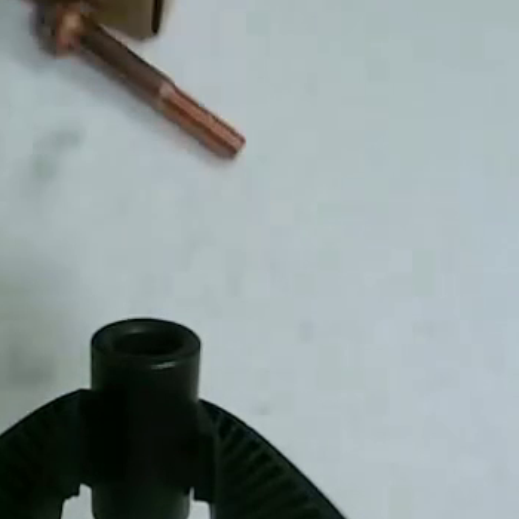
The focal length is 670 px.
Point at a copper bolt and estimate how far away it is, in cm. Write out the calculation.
Location: (70, 30)
Edges: (44, 5), (223, 157)
Size in pixels = √((223 − 44)² + (157 − 5)²) = 235 px
True size ≈ 7.8 cm
Depth = focal length × true size / size in pixels = 670 × 7.8 / 235 = 22.2 cm
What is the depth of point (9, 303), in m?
0.199
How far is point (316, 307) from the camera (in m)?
0.205
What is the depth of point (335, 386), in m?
0.198
